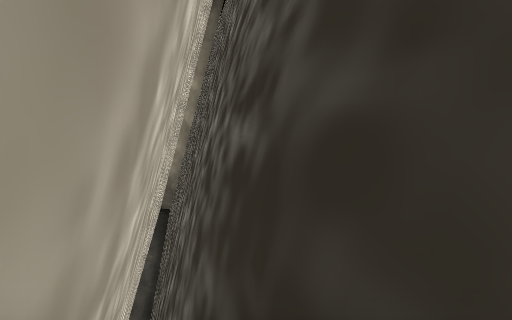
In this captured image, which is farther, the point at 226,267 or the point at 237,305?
the point at 226,267

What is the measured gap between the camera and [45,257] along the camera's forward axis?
0.230ft

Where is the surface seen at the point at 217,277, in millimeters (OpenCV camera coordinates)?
(-41, 125, 236)

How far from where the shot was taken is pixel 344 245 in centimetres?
8.9

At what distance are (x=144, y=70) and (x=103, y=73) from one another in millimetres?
65

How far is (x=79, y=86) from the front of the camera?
64mm

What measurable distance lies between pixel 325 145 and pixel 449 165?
0.06 metres

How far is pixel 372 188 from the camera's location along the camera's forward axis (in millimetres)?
83

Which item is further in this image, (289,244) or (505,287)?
(289,244)

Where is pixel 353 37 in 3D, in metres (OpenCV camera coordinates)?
(0.051, -0.063, 0.115)

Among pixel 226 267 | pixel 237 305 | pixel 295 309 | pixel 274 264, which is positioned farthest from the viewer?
pixel 226 267

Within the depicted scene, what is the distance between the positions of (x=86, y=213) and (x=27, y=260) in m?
0.04

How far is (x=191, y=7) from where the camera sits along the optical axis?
323 millimetres

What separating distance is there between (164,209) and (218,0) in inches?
87.45

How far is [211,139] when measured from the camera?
554 mm

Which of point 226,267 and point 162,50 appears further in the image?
point 226,267

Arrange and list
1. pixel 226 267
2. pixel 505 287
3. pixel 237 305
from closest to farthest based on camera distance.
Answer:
pixel 505 287
pixel 237 305
pixel 226 267

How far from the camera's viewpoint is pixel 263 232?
6.27 inches

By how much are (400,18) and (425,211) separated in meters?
0.08

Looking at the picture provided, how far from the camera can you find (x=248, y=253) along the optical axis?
6.90 inches

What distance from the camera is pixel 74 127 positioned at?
0.222ft

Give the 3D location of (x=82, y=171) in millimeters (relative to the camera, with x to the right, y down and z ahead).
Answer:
(-64, 4, 82)

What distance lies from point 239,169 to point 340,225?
0.565 ft
